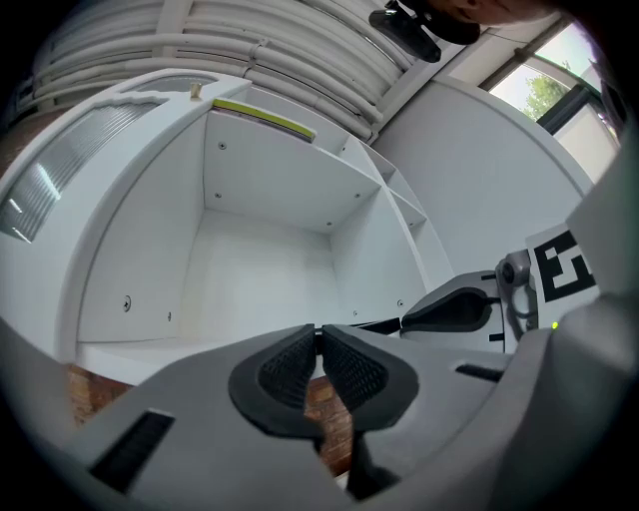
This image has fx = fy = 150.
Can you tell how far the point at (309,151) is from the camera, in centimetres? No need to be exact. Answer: About 25 cm.
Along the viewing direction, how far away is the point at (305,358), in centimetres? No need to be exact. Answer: About 9 cm.
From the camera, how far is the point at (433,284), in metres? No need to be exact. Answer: About 0.44 m.
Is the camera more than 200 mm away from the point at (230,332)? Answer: Yes.
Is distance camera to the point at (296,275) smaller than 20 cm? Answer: No.
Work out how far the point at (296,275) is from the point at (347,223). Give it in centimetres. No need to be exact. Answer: About 21 cm.
